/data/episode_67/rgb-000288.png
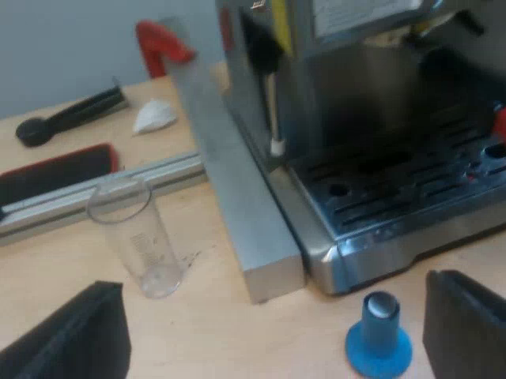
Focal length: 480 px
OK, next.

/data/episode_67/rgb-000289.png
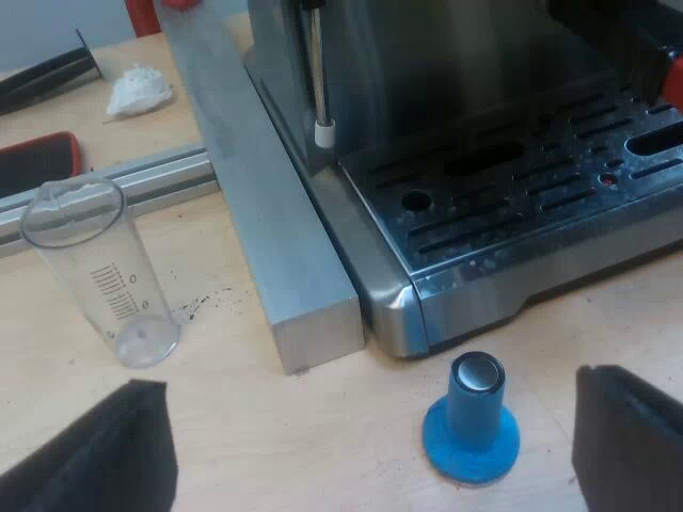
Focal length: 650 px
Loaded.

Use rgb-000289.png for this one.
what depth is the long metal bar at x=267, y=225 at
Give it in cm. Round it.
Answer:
40 cm.
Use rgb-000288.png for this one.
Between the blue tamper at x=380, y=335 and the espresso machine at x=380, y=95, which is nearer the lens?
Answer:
The blue tamper.
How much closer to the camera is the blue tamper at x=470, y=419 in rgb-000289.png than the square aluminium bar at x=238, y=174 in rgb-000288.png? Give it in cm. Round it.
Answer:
17 cm.
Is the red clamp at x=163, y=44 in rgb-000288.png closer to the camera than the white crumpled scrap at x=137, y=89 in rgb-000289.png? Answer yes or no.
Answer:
No.
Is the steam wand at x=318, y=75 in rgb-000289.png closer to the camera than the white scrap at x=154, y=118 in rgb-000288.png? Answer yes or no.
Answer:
Yes.
